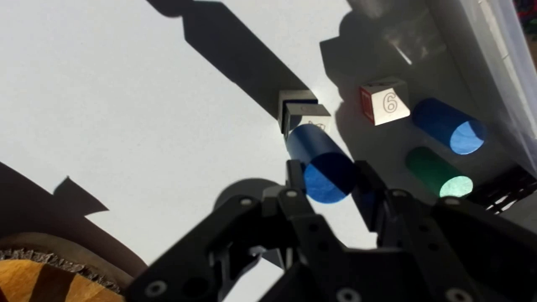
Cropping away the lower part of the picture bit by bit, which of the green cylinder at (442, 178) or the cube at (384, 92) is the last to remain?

the cube

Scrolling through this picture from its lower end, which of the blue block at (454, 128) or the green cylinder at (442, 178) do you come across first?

the green cylinder

